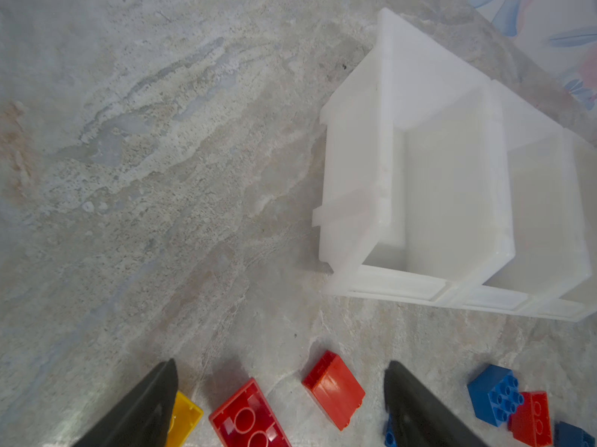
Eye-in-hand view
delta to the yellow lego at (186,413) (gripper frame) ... left by 0.052 metres, down by 0.062 metres and forward by 0.023 metres
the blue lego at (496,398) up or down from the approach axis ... down
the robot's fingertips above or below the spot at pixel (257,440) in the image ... above
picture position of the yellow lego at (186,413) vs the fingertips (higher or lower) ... lower
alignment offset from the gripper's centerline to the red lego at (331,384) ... right by 0.039 metres and down by 0.090 metres
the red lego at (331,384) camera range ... 0.185 metres
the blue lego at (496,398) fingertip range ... 0.274 metres
